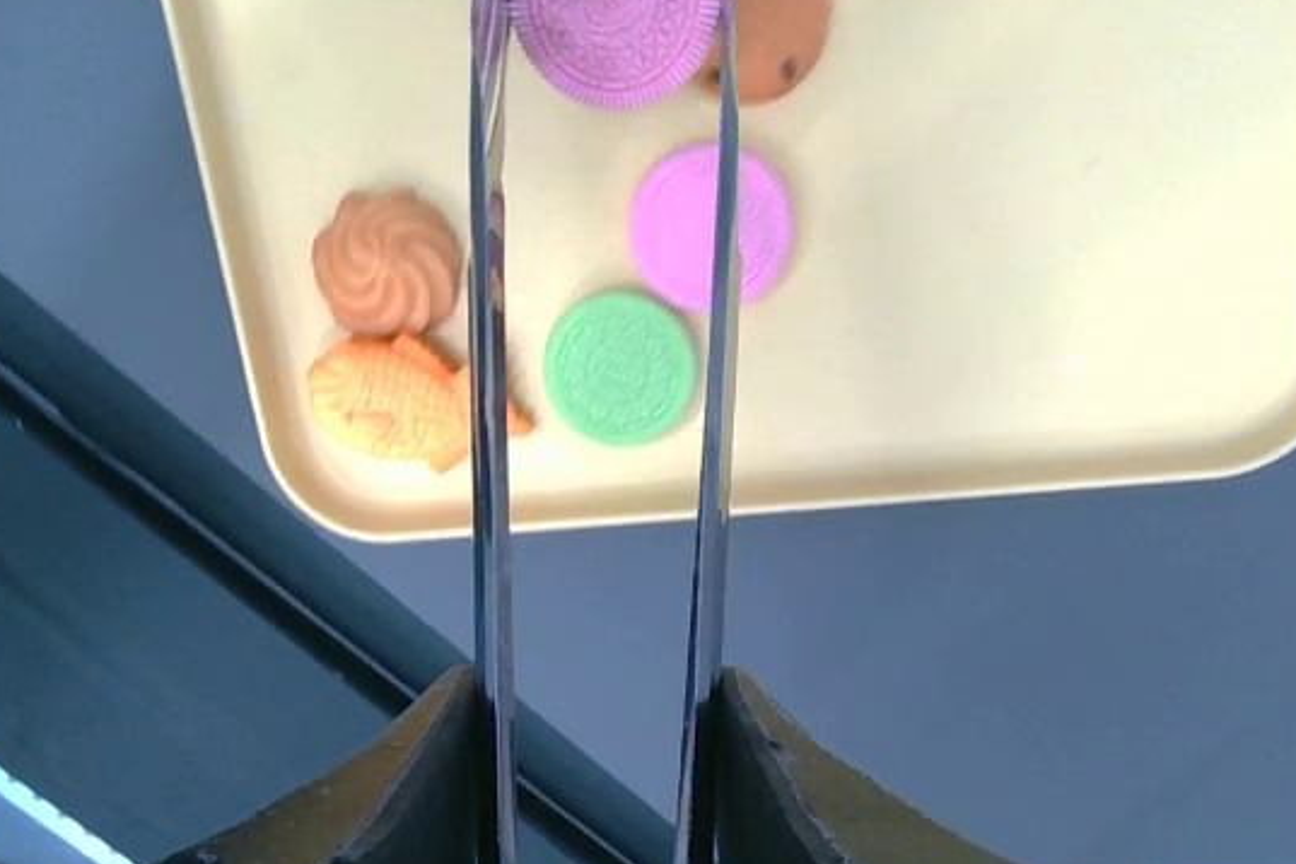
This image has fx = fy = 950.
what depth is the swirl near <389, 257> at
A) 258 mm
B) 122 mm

A

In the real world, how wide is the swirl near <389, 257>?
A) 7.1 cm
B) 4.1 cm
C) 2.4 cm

B

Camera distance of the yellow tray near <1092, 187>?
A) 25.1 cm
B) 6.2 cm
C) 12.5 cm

A

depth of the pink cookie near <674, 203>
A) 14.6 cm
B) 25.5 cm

B

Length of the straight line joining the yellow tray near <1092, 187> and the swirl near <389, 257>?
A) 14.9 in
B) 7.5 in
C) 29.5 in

B

